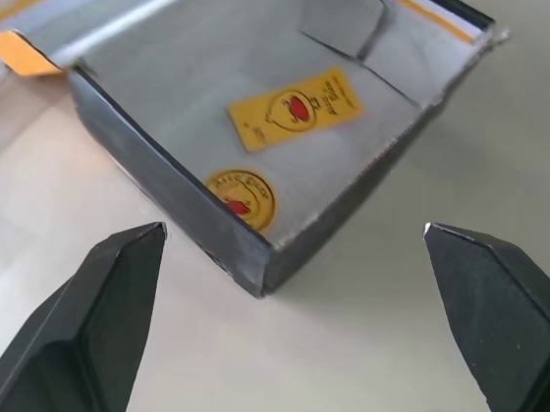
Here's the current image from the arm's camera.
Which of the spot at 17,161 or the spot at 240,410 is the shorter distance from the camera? The spot at 240,410
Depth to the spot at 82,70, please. 19.8 cm
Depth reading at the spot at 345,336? 19.4 cm
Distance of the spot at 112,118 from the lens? 18.1 cm
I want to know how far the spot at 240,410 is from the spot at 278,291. 6.0 cm
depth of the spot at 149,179 19.4 cm
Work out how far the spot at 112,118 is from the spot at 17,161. 8.7 cm
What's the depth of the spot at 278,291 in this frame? 20.3 cm
